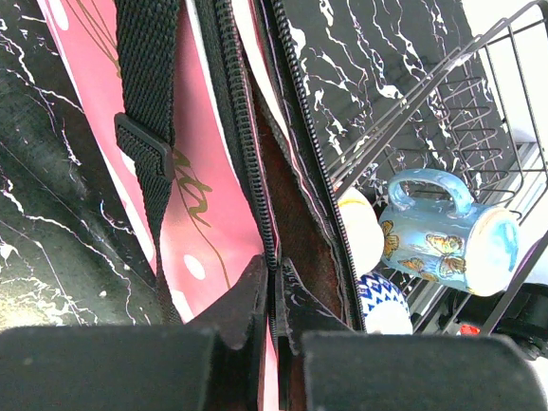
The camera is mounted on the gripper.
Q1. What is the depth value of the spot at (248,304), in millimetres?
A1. 93 mm

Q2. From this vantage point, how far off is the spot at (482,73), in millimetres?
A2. 520 mm

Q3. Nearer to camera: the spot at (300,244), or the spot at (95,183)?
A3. the spot at (300,244)

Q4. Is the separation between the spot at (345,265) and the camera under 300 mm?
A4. yes

